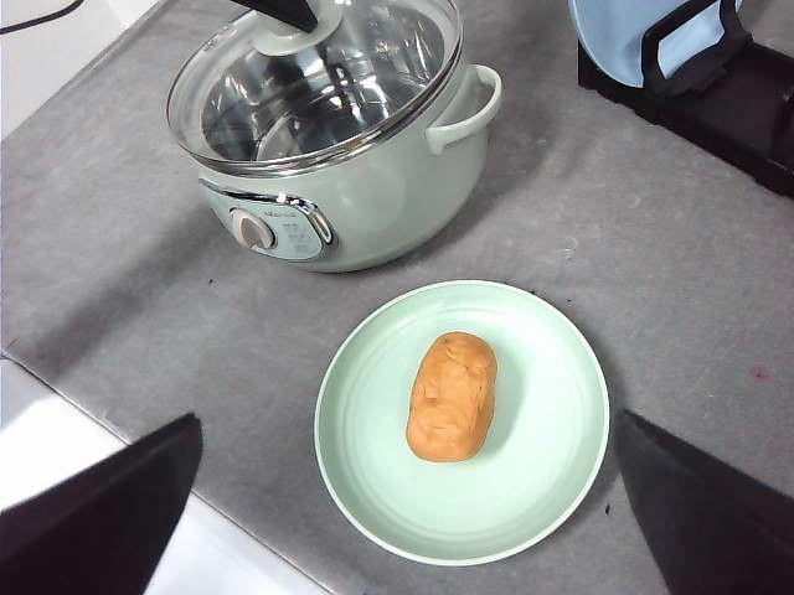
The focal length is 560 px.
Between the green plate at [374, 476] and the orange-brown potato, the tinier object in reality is the orange-brown potato.
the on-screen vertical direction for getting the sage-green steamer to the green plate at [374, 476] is down
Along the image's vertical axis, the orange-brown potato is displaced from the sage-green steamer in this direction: down.
